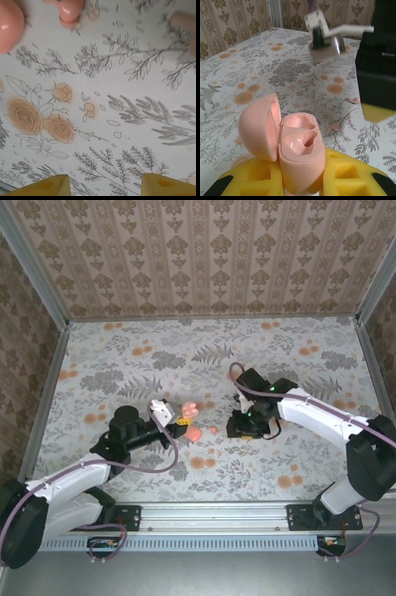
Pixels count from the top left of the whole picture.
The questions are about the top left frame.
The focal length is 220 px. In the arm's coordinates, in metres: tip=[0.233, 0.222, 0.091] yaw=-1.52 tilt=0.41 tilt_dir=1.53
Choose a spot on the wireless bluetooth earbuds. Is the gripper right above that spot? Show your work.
Wireless bluetooth earbuds: at (67, 5)
Spot straight below the gripper: (147, 108)
Gap right in the image: about -0.051 m
Gap up in the image: about 0.071 m
Image right, in the arm's axes = (cos(yaw), sin(yaw)) = (cos(-1.52), sin(-1.52)) = (0.051, -0.999)
Image up, in the arm's axes = (-sin(yaw), cos(yaw)) = (0.999, 0.051)
Move = gap right * image right + gap up * image up = -0.051 * (0.051, -0.999) + 0.071 * (0.999, 0.051) = (0.068, 0.055) m
New position = tip + move = (0.233, 0.222) + (0.068, 0.055) = (0.301, 0.277) m
Distance to move = sqrt(0.068^2 + 0.055^2) = 0.087 m
Lined up (within 0.02 m)? 0.087 >= 0.02, so no
